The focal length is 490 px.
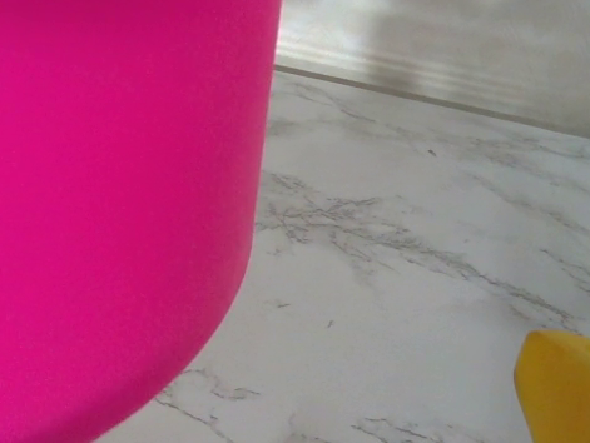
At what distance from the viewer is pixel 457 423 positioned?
0.709 ft

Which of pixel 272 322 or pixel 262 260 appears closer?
pixel 272 322

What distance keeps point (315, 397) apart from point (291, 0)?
0.35 meters

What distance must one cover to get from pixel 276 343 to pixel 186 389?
4.6cm

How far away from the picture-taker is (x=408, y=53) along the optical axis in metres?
0.46

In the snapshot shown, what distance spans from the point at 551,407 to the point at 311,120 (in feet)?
1.07

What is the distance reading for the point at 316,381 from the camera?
0.22 m

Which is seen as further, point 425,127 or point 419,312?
point 425,127

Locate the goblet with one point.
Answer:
[54, 178]

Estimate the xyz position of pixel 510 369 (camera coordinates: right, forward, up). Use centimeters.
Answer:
(10.3, 24.3, -7.1)

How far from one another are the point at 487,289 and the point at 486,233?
52 millimetres

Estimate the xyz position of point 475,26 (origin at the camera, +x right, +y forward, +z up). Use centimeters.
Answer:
(15.9, 43.3, 17.2)

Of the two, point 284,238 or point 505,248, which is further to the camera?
point 505,248

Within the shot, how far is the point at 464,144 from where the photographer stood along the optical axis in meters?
0.41

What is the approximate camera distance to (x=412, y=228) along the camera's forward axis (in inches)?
12.29

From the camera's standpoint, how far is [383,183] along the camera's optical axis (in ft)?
1.13

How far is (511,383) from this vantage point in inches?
9.33

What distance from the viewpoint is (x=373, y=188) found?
33.9 cm
